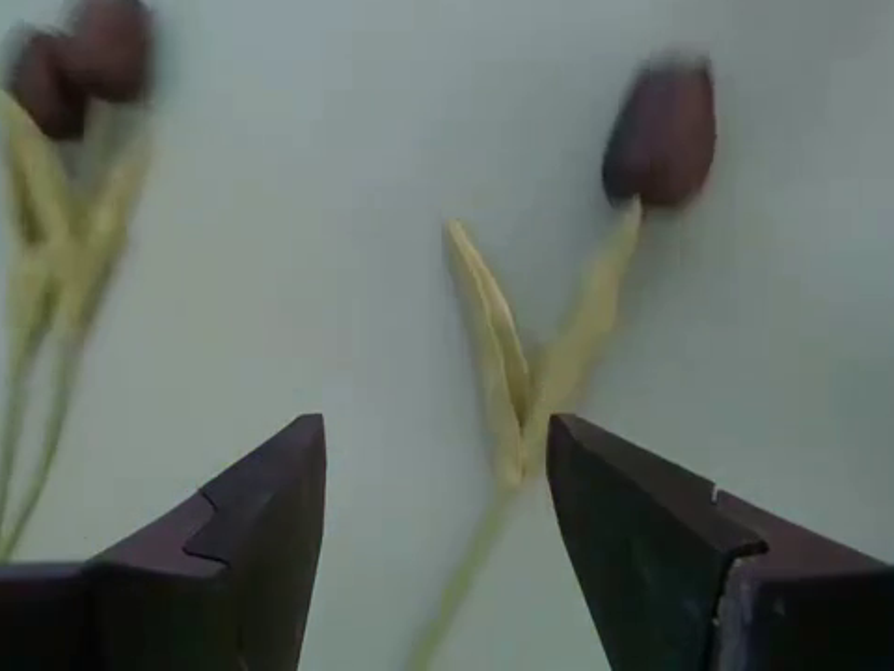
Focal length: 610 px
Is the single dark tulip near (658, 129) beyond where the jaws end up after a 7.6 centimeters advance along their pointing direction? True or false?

true

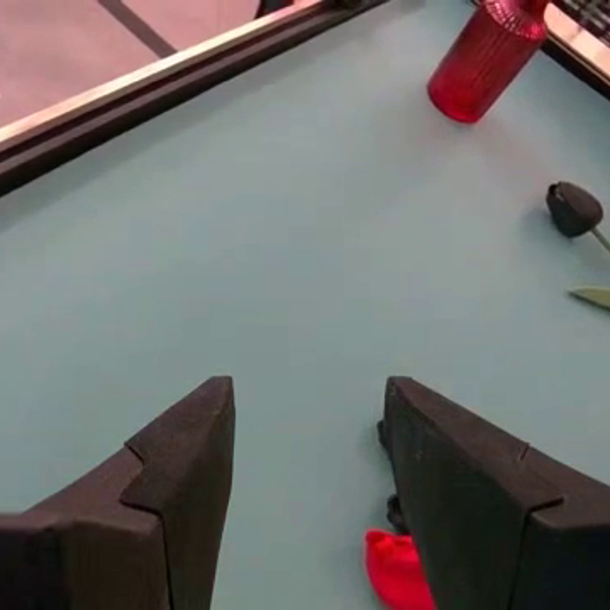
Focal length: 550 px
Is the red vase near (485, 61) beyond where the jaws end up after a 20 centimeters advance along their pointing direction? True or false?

true

